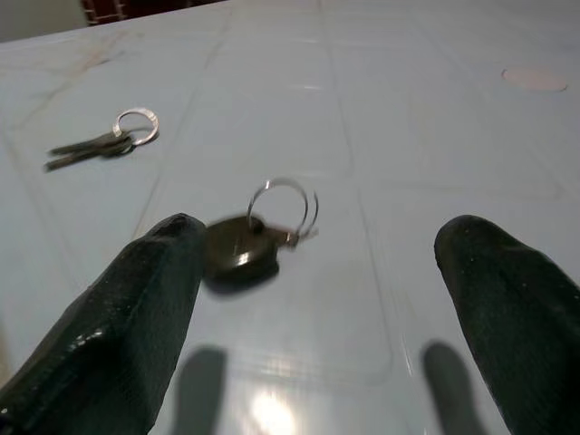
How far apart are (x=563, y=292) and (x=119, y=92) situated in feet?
0.990

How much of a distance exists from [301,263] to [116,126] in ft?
0.528

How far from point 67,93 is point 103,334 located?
290 millimetres

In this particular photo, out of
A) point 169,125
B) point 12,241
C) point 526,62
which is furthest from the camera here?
point 526,62

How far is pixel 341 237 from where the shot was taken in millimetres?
167

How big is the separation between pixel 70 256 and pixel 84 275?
15 mm

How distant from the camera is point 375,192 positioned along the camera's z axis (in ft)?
0.631

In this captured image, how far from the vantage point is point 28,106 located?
267 millimetres

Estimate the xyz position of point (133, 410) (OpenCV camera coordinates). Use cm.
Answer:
(-2.7, 3.5, 6.4)

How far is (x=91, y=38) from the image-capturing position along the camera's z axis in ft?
1.261

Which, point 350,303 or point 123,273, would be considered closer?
point 123,273

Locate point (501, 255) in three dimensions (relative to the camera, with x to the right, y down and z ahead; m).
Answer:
(0.044, 0.009, 0.076)

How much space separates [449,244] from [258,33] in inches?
14.33

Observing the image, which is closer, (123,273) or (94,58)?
(123,273)

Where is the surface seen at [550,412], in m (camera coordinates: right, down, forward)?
(0.044, 0.034, 0.061)

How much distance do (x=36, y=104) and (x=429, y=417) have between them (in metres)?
0.312

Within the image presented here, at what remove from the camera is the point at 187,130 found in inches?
9.37

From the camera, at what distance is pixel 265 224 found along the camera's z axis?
6.42 inches

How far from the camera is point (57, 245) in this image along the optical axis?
0.540ft

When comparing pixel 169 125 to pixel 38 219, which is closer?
pixel 38 219

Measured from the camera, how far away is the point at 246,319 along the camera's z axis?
13.6cm

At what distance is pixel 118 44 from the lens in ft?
1.211

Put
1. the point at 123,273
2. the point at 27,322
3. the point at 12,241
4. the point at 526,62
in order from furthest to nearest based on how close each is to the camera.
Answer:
the point at 526,62 > the point at 12,241 > the point at 27,322 > the point at 123,273
